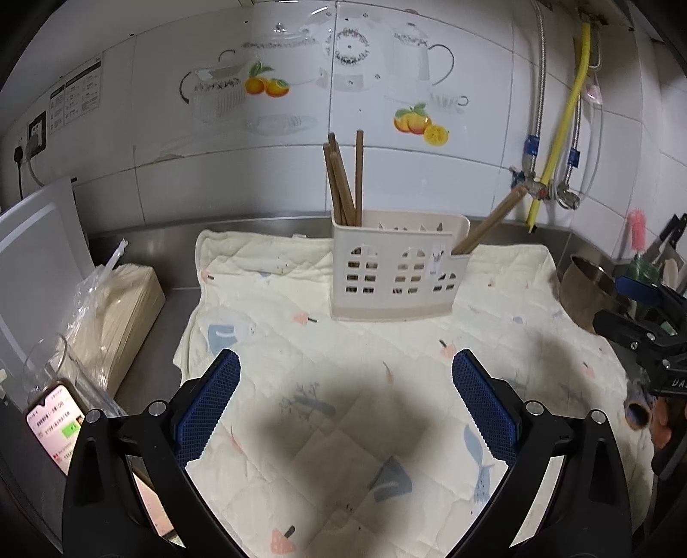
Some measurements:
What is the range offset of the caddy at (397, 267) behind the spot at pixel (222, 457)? 5.1 inches
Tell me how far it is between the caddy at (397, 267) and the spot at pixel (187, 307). 12.5 inches
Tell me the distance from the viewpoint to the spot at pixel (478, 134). 14.0 inches
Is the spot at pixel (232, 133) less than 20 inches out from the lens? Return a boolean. True
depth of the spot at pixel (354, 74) 11.3 inches
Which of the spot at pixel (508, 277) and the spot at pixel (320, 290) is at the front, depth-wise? The spot at pixel (320, 290)
